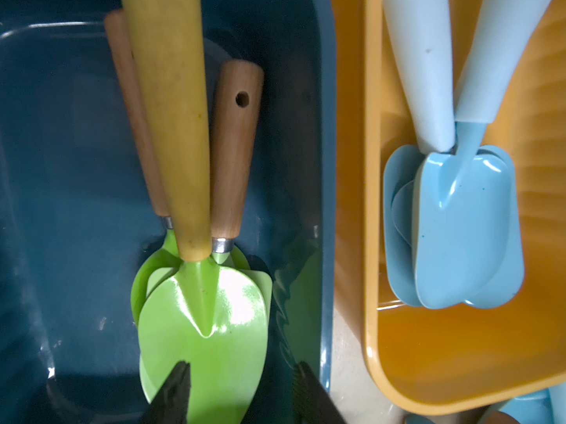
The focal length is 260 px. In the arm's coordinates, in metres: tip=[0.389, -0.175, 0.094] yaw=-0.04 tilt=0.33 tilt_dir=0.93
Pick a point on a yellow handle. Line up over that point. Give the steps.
Yellow handle: pixel (164, 21)
Where the gripper would land: (230, 309)
Gap right in the picture ≈ -0.022 m
Gap up in the picture ≈ 0.108 m
Picture right, in the arm's axes = (cos(yaw), sin(yaw)) = (cos(-0.04), sin(-0.04)) = (0.999, -0.040)
Picture up, in the arm's axes = (-sin(yaw), cos(yaw)) = (0.040, 0.999)
Move = gap right * picture right + gap up * picture up = -0.022 * (0.999, -0.040) + 0.108 * (0.040, 0.999) = (-0.018, 0.109) m
Target = tip + move = (0.389, -0.175) + (-0.018, 0.109) = (0.371, -0.066) m
Distance to move = sqrt((-0.018)^2 + 0.109^2) = 0.110 m
Already lined up (within 0.02 m)? 0.110 >= 0.02, so no
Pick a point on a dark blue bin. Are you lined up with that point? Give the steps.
Dark blue bin: pixel (20, 223)
Where the gripper would land: (230, 309)
Gap right in the picture ≈ -0.104 m
Gap up in the picture ≈ 0.044 m
Picture right, in the arm's axes = (cos(yaw), sin(yaw)) = (cos(-0.04), sin(-0.04)) = (0.999, -0.040)
Picture up, in the arm's axes = (-sin(yaw), cos(yaw)) = (0.040, 0.999)
Move = gap right * picture right + gap up * picture up = -0.104 * (0.999, -0.040) + 0.044 * (0.040, 0.999) = (-0.102, 0.048) m
Target = tip + move = (0.389, -0.175) + (-0.102, 0.048) = (0.287, -0.127) m
Distance to move = sqrt((-0.102)^2 + 0.048^2) = 0.113 m
Lined up (within 0.02 m)? 0.113 >= 0.02, so no
